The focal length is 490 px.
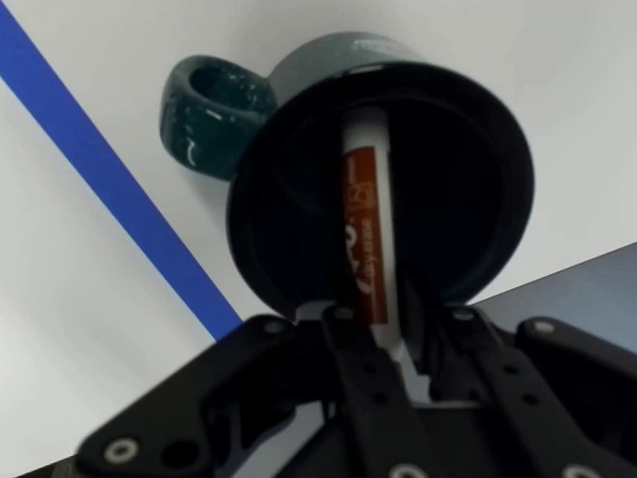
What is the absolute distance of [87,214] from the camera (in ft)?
0.847

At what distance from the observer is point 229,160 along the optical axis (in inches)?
6.54

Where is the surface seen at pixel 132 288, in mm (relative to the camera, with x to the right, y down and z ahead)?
(-112, 30, 286)

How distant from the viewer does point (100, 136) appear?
0.237m

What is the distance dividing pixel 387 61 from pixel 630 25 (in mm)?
154

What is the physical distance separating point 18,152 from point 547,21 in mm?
260

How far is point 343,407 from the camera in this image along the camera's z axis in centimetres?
9.2

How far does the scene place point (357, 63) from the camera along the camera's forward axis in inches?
5.92

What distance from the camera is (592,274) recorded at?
306mm

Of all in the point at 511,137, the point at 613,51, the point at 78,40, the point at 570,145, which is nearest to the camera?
the point at 511,137

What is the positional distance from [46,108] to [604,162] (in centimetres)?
28.4

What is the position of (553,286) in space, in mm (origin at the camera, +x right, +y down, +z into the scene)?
(143, 29, 309)

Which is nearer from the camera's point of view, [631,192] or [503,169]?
[503,169]

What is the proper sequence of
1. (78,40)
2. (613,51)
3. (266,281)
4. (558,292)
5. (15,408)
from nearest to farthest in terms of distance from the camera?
(266,281)
(78,40)
(613,51)
(558,292)
(15,408)

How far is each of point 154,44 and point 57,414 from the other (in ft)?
0.889

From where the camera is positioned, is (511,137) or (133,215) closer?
(511,137)

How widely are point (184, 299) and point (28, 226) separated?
0.314 ft

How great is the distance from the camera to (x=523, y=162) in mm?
162

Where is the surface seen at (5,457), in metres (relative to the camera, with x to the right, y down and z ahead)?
(-0.241, 0.168, 0.358)

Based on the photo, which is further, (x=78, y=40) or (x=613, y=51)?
(x=613, y=51)

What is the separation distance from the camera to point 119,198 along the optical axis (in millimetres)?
255

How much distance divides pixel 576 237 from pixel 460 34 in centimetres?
14.0

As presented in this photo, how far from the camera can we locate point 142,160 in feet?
0.804
